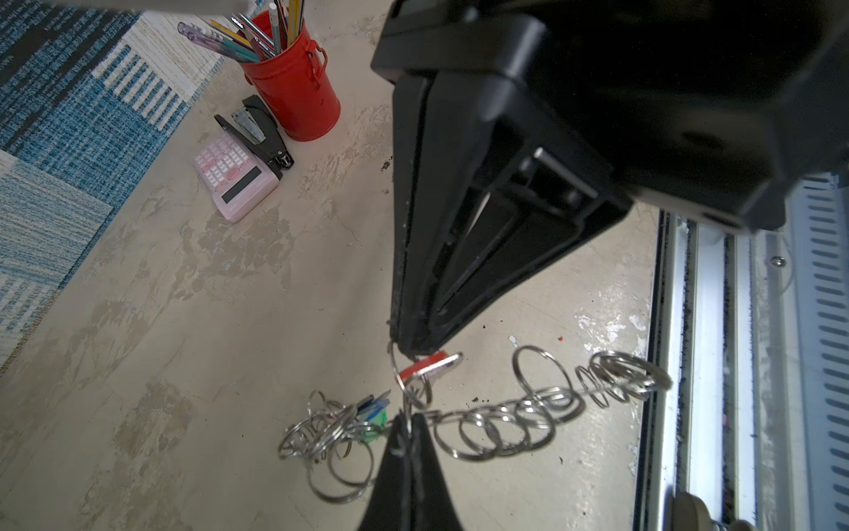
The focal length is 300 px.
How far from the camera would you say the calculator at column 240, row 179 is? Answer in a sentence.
I'd estimate 410 millimeters.
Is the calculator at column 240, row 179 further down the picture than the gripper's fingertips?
No.
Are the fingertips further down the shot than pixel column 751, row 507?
No.
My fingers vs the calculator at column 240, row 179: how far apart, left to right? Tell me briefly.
Around 224 millimeters left.
